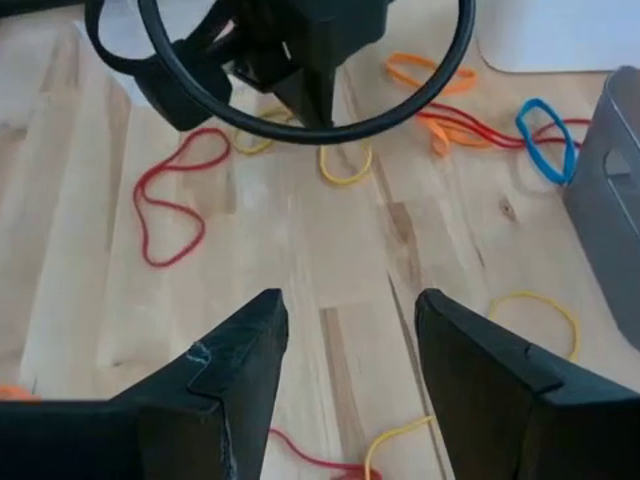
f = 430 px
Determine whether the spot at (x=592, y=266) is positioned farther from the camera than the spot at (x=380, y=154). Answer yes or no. no
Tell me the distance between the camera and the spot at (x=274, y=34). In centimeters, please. 24.1 cm
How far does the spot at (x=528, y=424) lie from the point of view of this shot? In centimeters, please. 6.2 cm
